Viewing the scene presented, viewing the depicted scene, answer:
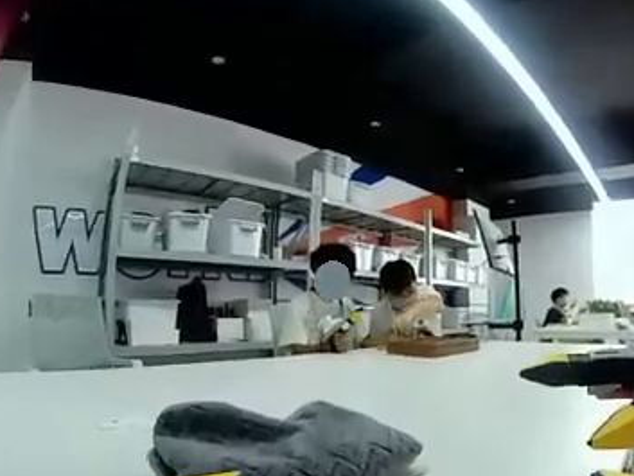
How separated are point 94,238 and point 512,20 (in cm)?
334.5

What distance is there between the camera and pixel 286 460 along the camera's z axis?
26.9cm

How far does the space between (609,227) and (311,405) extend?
19.309ft

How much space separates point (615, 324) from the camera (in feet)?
8.155

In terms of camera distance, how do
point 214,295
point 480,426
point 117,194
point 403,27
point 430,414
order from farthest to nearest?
point 214,295 > point 403,27 > point 117,194 > point 430,414 > point 480,426

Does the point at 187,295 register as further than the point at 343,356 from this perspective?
Yes

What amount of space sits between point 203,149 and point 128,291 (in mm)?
1305

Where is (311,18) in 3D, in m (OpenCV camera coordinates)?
(-0.131, -1.510, 2.319)

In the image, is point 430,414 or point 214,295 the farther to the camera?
point 214,295

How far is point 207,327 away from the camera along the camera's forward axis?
2588 millimetres

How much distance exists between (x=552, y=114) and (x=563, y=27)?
0.773m

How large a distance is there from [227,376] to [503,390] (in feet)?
2.299

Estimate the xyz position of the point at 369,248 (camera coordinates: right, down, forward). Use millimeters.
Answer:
(479, 99, 3491)

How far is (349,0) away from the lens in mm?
2158

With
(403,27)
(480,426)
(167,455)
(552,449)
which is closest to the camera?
(167,455)

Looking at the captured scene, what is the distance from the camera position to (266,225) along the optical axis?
341.3 centimetres

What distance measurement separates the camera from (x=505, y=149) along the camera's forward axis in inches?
158.84

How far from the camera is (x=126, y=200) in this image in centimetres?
259.2

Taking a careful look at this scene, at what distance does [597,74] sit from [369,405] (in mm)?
3449

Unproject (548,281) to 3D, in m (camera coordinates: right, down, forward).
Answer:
(3.477, 0.561, 4.968)

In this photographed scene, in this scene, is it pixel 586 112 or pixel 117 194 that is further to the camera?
pixel 586 112

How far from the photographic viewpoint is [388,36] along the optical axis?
2.489m

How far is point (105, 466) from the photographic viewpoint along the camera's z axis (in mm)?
327
